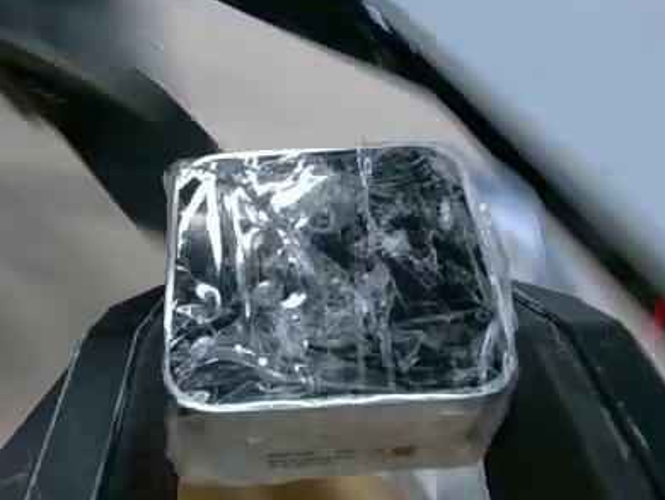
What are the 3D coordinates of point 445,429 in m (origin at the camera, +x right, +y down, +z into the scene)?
(0.013, 0.020, 0.077)

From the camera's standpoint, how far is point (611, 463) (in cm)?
6.3

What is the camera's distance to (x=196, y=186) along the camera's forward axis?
8.7 cm

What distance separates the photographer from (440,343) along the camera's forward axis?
7.5cm

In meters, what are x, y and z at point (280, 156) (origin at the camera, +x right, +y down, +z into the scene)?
(-0.007, -0.013, 0.092)

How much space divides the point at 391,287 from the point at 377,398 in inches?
0.53

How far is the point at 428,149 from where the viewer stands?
0.092m

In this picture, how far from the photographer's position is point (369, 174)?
89 millimetres

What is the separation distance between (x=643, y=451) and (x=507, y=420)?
0.057 ft

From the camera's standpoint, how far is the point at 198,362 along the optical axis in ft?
0.237

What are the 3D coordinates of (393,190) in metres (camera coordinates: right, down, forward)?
(0.008, -0.008, 0.088)

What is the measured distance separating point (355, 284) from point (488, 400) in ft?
0.063

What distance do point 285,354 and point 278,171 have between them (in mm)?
27

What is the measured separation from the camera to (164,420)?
0.072 metres

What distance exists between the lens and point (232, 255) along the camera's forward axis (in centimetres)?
8.1

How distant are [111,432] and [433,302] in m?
0.038

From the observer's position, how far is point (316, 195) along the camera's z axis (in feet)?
0.286

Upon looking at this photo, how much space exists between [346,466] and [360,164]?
3.9 cm
